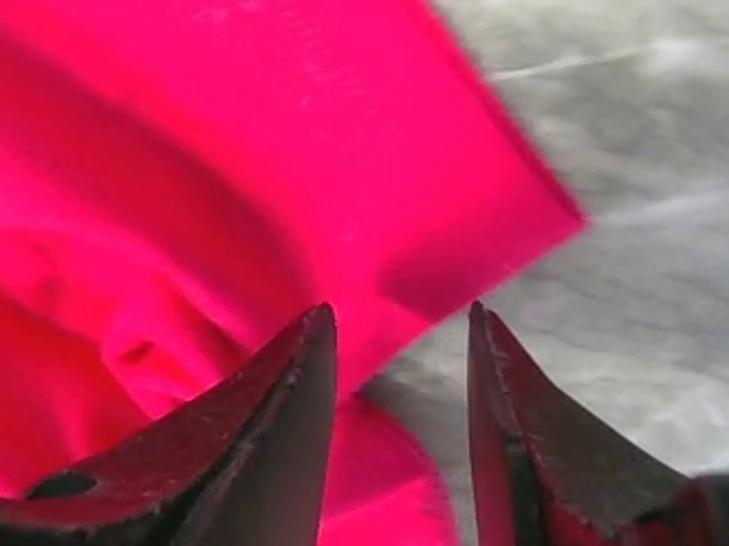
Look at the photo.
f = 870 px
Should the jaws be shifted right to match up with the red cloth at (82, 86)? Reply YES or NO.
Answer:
NO
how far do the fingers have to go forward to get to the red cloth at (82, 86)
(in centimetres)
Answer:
About 3.1 cm
